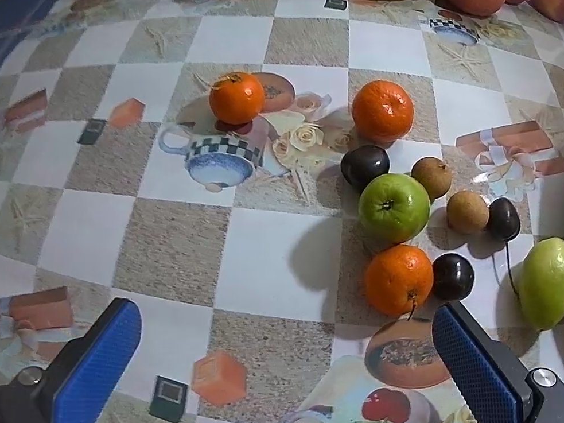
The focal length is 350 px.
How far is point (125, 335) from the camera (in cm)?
9.3
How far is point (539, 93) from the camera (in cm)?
24.6
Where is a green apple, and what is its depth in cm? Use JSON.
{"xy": [393, 209], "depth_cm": 16.1}
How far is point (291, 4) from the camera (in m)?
0.299
